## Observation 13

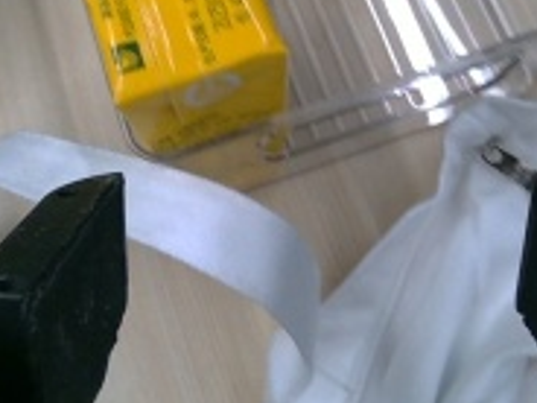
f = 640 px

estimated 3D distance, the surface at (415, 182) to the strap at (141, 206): 11.9 cm
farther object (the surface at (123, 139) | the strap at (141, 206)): the surface at (123, 139)
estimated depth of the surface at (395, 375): 21.1 cm
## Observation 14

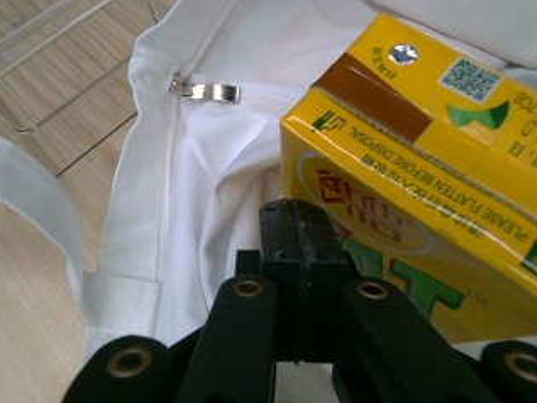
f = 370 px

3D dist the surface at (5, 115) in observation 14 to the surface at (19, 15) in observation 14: 8.6 cm
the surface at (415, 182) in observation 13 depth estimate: 24.3 cm
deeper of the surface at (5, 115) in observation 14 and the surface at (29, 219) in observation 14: the surface at (5, 115) in observation 14
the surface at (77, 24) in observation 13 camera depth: 26.2 cm
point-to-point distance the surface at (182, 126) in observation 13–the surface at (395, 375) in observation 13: 11.1 cm
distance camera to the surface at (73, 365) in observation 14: 15.9 cm
